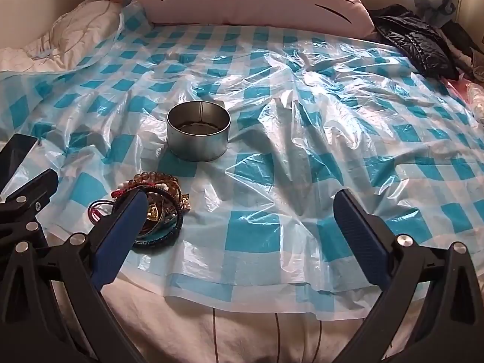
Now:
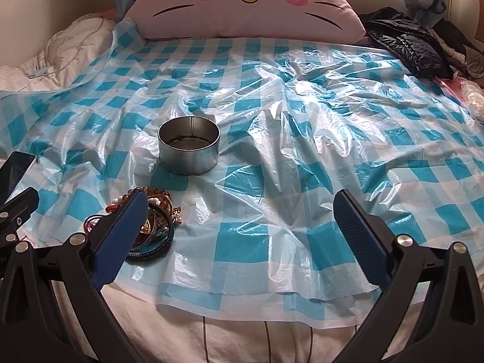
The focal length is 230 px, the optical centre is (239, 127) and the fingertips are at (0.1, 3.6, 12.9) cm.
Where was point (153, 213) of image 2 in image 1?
[162, 199]
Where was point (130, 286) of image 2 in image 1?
[137, 276]
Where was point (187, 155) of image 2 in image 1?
[197, 141]
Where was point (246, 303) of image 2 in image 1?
[258, 294]
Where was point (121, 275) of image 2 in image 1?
[127, 264]
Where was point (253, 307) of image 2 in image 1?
[265, 298]
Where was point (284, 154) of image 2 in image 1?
[295, 144]
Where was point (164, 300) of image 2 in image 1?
[173, 292]
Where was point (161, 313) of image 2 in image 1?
[169, 305]
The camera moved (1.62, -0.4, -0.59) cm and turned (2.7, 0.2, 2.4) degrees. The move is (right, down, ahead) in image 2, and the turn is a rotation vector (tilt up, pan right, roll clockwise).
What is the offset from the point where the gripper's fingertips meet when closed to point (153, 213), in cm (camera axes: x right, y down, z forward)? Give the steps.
Match in image 1: (162, 199)
Lens distortion: too large to triangulate
Estimated depth ≈ 24.8 cm
Right of the camera ≈ -10.2 cm
Down from the camera ≈ 10.3 cm
From the fingertips = (right, down, depth) - fingertips = (-10.2, 10.3, 24.8) - (0.1, 3.6, 12.9) = (-10.3, 6.7, 11.9) cm
Between the fingers? no
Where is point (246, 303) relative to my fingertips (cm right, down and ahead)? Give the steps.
Match in image 1: (258, 294)
Lens distortion: too large to triangulate
Estimated depth ≈ 16.1 cm
Right of the camera ≈ 0.7 cm
Down from the camera ≈ 15.8 cm
From the fingertips = (right, down, depth) - fingertips = (0.7, 15.8, 16.1) - (0.1, 3.6, 12.9) = (0.6, 12.2, 3.2) cm
Between the fingers? no
